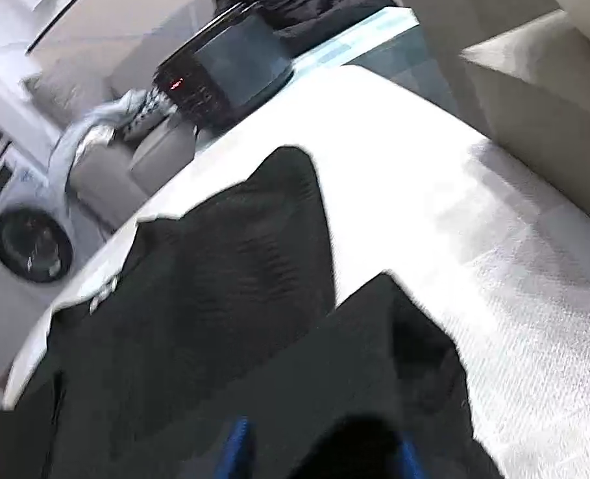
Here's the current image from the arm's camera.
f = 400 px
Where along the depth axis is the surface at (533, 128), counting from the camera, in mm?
Looks like 147 millimetres.
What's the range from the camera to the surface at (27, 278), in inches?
Looks like 71.8 inches.
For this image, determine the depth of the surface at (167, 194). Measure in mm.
Its depth is about 483 millimetres.
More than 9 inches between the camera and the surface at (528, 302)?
no
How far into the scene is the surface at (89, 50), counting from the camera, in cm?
The camera is 191.9 centimetres from the surface at (89, 50).
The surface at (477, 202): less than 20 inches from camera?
yes
